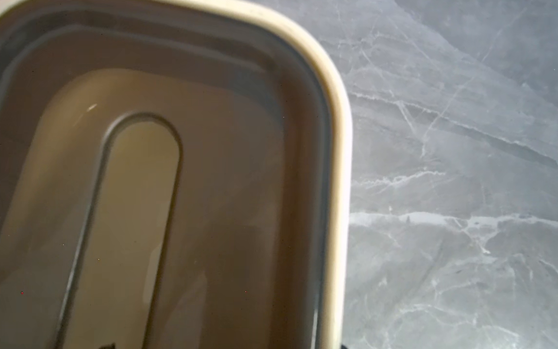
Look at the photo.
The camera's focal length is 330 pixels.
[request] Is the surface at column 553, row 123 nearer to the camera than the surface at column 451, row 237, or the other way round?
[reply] surface at column 451, row 237
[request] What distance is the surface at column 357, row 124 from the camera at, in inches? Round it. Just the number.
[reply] 7
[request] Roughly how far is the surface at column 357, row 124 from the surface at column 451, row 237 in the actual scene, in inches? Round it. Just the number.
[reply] 3
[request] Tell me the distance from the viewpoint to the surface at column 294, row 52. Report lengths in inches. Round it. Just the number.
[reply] 4
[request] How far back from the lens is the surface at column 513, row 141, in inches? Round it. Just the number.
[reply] 8
